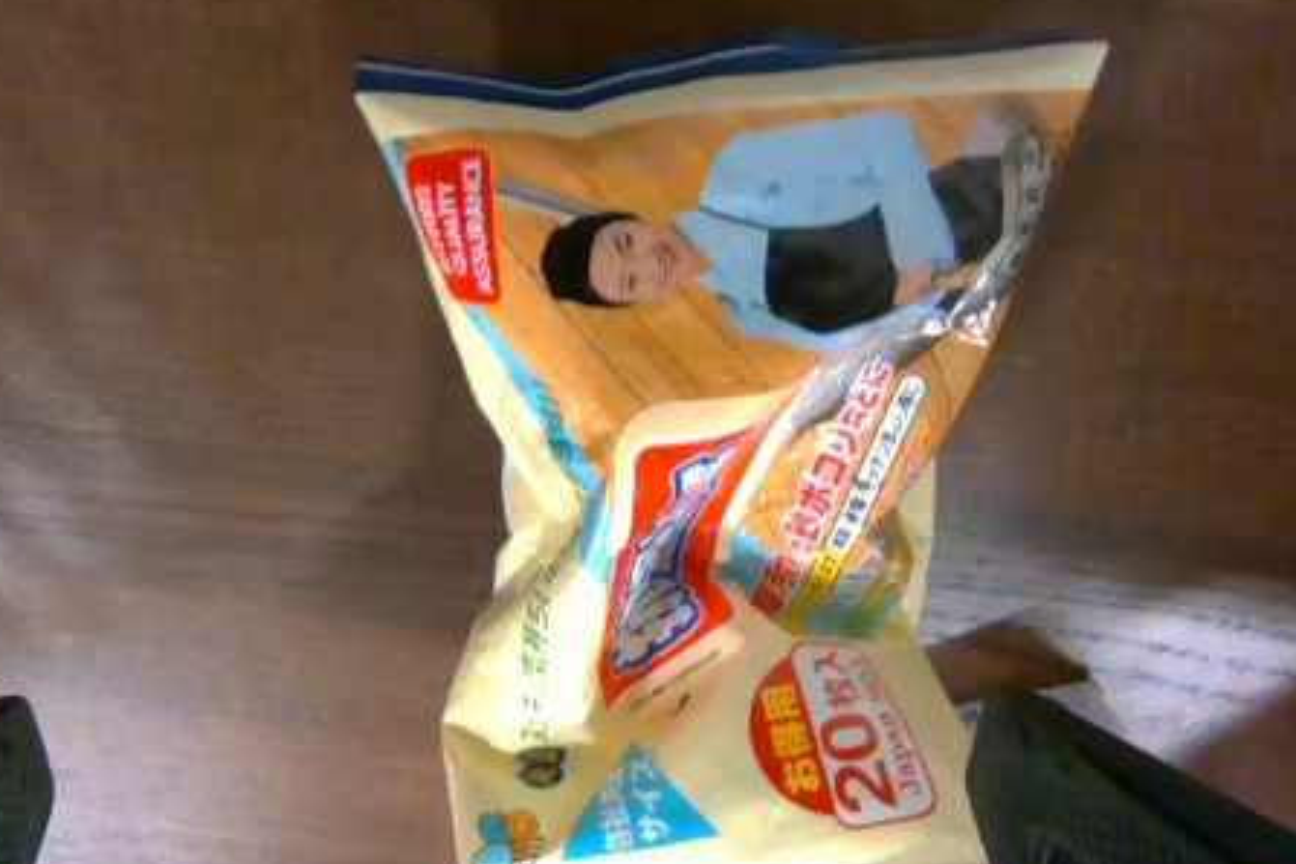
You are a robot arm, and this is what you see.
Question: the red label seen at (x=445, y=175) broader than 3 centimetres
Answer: No

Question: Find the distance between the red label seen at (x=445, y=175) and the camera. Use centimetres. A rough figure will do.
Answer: 17 centimetres.

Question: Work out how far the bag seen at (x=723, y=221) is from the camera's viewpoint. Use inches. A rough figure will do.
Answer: Depth: 7 inches.

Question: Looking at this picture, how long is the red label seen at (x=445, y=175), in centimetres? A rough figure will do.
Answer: Maybe 3 centimetres.

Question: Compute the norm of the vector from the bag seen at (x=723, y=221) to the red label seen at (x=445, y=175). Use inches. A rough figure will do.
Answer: 2 inches or so.

